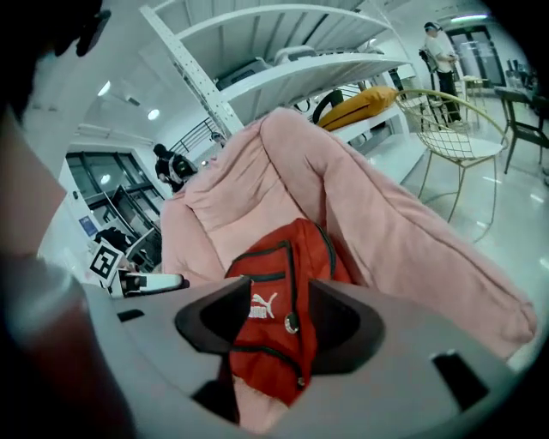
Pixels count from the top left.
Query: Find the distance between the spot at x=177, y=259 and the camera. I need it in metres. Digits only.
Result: 0.336
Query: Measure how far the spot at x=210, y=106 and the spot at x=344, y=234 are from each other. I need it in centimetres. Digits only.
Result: 53.6
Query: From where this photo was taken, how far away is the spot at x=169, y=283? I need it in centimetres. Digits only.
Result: 17.0
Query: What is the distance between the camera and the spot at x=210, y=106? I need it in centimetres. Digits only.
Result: 32.7
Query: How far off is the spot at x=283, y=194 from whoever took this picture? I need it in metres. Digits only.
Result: 0.385
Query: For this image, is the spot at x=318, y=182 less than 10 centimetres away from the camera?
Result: No.
